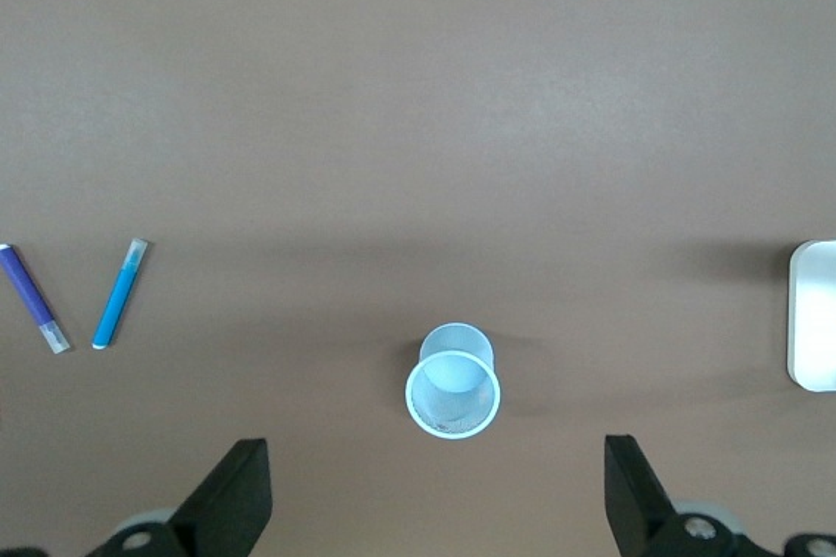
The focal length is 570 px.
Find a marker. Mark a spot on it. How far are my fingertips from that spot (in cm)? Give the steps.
Where the fingertips would meet: pixel (437, 447), depth ~ 16.4 cm
Marker: pixel (129, 270), depth ~ 62.0 cm
Forward = object depth - fingertip depth = 62.0 - 16.4 = 45.6 cm
Right of the fingertips ~ -36.9 cm
Down from the fingertips ~ -2.6 cm
Total distance = sqrt(forward**2 + right**2 + down**2) = sqrt(45.6**2 + (-36.9)**2 + (-2.6)**2) = 58.7 cm
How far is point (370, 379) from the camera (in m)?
0.64
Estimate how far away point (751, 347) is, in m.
0.64
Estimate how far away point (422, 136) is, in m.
0.61
